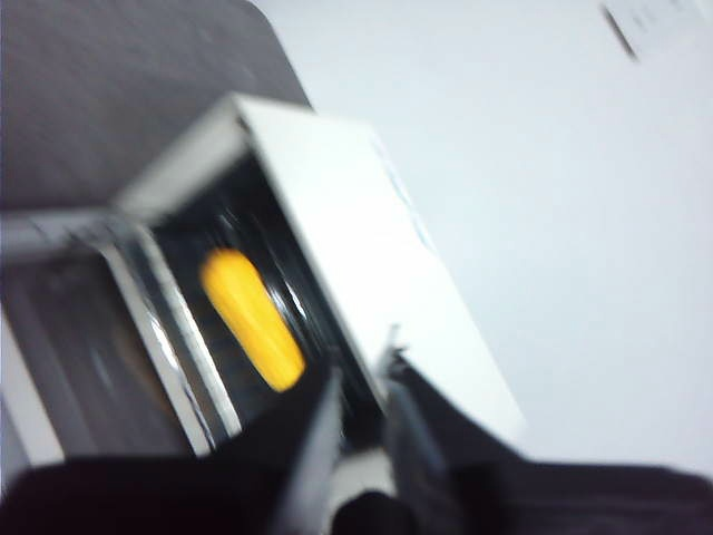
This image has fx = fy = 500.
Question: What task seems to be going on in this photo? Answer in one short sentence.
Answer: The robot seems to be putting something into an open oven-like appliance or taking it out.

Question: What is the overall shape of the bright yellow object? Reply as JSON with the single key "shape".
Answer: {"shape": "elongated with rounded ends"}

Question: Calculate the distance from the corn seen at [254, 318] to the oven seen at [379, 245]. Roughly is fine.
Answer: approx 12 centimeters

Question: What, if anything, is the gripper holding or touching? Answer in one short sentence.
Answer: The gripper does not appear to be holding anything.

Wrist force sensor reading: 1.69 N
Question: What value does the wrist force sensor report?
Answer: 1.69 N

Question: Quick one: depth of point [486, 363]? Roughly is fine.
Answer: It's roughly 49 centimeters from the lens.

